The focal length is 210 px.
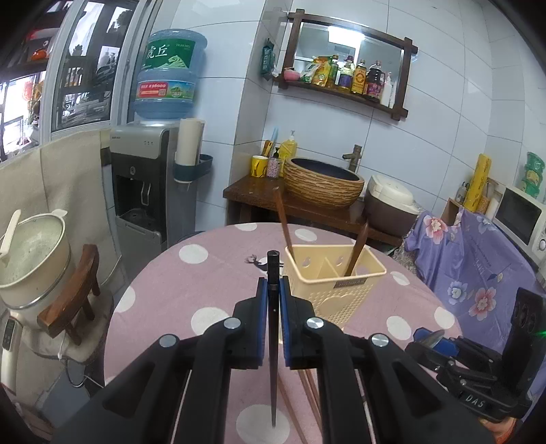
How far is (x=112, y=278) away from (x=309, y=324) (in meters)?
1.159

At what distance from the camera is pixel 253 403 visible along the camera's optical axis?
0.681 feet

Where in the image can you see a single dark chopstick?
(273, 328)

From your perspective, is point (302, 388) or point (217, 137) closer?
point (302, 388)

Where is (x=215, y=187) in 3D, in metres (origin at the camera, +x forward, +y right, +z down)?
(0.928, -0.267, -0.193)

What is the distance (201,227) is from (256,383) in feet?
2.994

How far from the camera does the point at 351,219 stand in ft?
2.672

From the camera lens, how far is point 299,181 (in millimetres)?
825

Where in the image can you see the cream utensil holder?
(333, 273)

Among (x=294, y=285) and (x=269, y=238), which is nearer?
(x=294, y=285)

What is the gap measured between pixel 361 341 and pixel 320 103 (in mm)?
1212

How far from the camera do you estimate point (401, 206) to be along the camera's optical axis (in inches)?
26.70

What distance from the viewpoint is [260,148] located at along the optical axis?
117.9 cm

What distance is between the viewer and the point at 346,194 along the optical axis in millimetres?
809

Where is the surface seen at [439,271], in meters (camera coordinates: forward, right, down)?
(0.689, 0.726, 0.181)

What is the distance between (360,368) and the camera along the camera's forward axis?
0.207 feet

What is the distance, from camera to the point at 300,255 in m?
0.292

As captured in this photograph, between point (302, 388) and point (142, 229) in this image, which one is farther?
point (142, 229)

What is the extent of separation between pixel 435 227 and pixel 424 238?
0.080 meters
